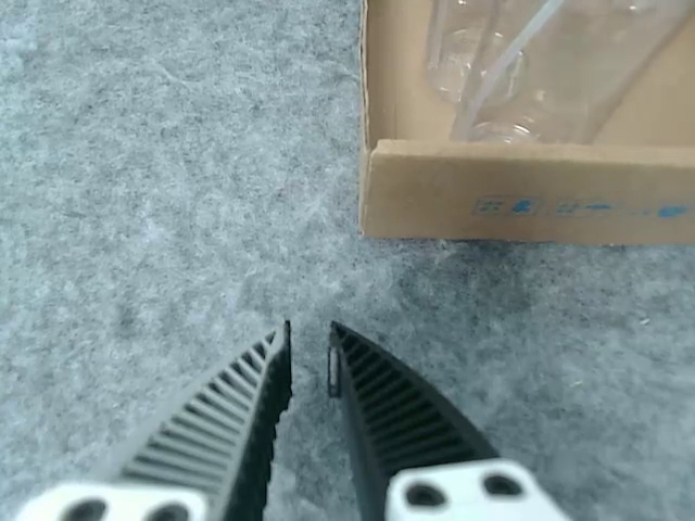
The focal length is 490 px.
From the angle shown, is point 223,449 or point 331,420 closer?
point 223,449

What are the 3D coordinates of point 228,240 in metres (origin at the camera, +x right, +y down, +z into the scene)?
(-0.040, -0.008, 0.168)

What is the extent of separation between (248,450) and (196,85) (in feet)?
0.486

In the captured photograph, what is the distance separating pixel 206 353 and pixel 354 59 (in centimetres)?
12.2

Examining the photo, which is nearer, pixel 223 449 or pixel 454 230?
pixel 223 449

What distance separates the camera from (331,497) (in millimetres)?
141

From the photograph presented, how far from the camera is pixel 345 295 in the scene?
0.527 feet

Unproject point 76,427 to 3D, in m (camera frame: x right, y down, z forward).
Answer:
(-0.084, 0.051, 0.153)

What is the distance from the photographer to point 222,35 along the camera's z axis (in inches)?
7.61

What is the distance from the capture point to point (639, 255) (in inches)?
6.40

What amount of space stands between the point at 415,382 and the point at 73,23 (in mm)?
199

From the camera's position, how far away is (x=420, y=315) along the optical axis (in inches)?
6.22

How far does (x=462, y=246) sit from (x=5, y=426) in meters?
0.158

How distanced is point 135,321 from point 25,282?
4.3 cm

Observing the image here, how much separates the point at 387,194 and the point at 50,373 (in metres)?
0.122

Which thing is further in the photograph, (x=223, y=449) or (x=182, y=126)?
(x=182, y=126)

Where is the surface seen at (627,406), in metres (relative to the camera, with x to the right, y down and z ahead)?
(0.084, 0.043, 0.147)

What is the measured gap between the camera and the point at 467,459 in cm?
8.4

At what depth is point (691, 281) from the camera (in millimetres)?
156

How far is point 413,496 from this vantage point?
7.7cm

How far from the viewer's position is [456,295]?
16.0 cm
